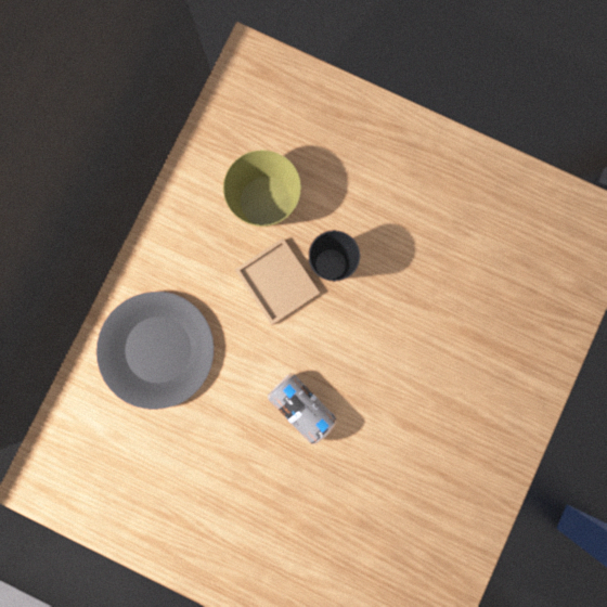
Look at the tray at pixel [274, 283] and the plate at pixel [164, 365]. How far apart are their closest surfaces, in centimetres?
~9.7 cm
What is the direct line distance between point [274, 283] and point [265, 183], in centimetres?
~19.8 cm
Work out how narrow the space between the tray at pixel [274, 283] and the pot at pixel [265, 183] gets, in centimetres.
~2.8 cm
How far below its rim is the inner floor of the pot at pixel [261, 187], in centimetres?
~8.2 cm
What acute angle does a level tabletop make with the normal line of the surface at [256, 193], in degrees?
~90 degrees
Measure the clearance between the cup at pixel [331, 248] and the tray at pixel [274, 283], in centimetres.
~1.6 cm
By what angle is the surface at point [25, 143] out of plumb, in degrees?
~0 degrees
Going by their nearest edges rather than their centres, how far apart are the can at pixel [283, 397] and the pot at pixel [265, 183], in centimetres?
~27.0 cm
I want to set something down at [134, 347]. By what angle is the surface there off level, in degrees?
~0 degrees
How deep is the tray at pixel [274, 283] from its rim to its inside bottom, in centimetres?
~1.2 cm
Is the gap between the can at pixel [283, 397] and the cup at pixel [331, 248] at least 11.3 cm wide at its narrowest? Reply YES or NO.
YES
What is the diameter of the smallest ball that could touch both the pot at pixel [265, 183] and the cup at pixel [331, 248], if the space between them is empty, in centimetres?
~6.5 cm
